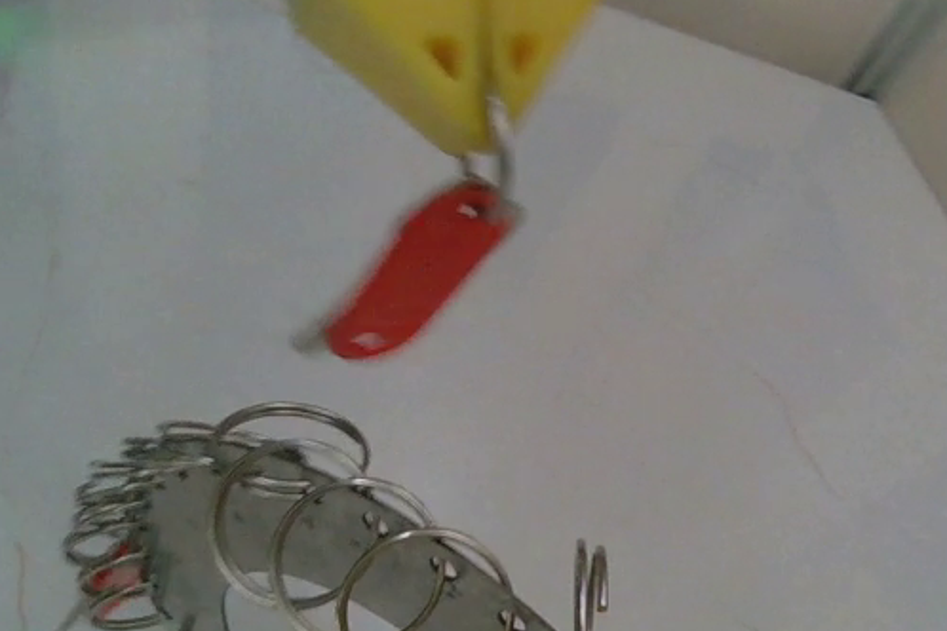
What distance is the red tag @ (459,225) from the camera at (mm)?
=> 127 millimeters.
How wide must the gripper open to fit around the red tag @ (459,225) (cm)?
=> 1.3 centimeters.
